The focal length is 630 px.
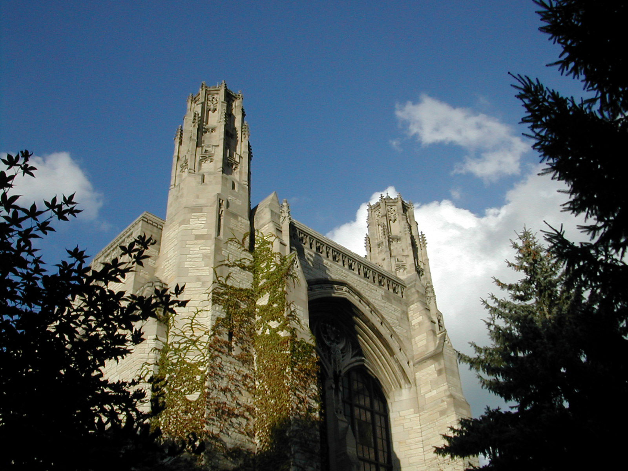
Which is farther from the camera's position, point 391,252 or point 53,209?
point 391,252

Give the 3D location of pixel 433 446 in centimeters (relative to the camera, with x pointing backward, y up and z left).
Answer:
(-1578, -527, -299)

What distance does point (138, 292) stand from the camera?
14727mm

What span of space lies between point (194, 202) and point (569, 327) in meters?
9.21

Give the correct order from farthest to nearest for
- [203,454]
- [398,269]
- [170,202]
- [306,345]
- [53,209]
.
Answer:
[398,269]
[170,202]
[306,345]
[203,454]
[53,209]

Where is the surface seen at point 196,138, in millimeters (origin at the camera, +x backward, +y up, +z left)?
(-17453, 2685, 3260)

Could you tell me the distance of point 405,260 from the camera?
22750mm

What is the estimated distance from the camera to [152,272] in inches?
618

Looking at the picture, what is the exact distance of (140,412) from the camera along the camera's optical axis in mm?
7844

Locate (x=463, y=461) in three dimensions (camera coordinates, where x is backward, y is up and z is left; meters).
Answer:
(-16.16, -5.78, -3.82)

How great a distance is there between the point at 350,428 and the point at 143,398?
30.2 ft

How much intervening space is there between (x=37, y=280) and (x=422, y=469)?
12917mm

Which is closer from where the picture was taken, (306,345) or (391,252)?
(306,345)

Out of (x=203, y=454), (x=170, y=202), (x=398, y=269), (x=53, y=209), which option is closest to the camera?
(x=53, y=209)

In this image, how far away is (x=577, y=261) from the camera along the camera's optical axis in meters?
7.43

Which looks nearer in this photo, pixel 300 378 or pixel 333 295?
pixel 300 378

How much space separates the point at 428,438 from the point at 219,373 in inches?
301

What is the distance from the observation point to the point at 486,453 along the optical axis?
12336 millimetres

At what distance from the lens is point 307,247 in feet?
60.6

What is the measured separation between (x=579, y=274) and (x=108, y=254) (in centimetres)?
1407

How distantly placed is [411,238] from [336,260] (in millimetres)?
5272

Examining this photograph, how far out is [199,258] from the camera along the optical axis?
14.6m

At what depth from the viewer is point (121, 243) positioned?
58.3 ft
